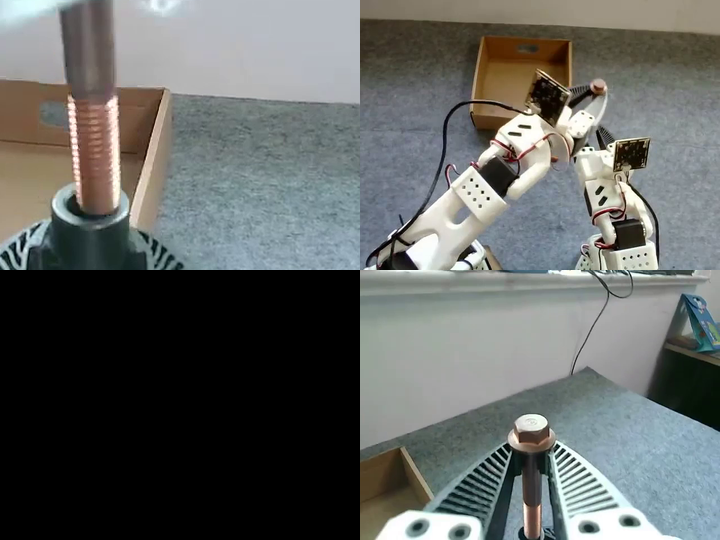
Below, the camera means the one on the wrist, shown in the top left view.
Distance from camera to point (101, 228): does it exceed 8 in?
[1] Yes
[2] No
[2] No
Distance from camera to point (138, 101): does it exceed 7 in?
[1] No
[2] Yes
[2] Yes
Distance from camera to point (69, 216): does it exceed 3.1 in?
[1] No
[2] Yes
[2] Yes
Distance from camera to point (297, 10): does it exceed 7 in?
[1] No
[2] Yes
[2] Yes
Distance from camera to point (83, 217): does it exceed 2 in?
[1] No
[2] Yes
[2] Yes
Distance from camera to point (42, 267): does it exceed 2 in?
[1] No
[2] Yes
[2] Yes
